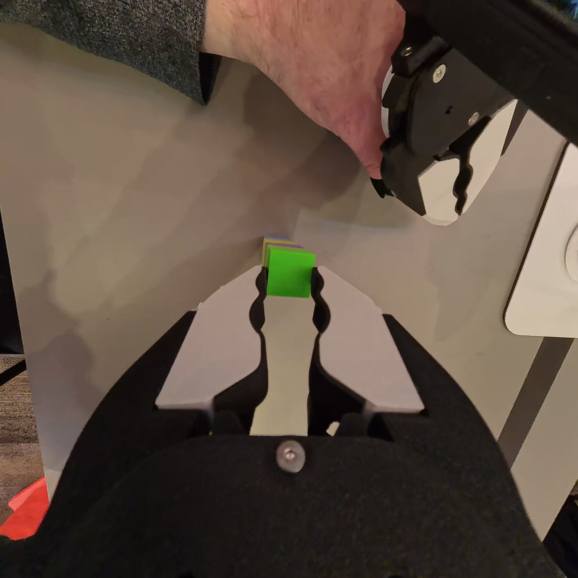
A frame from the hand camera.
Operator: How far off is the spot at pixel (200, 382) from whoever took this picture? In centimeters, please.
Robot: 6.7 cm.
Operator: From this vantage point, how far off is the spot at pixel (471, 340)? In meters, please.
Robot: The camera is 0.293 m from the spot at pixel (471, 340).
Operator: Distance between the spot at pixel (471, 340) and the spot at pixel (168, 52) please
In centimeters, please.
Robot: It comes to 38.8 cm.
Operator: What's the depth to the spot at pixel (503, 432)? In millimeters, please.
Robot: It's 343 mm away.
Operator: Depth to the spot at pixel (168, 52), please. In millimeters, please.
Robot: The spot at pixel (168, 52) sits about 149 mm away.
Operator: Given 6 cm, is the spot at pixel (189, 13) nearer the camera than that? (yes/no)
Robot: No
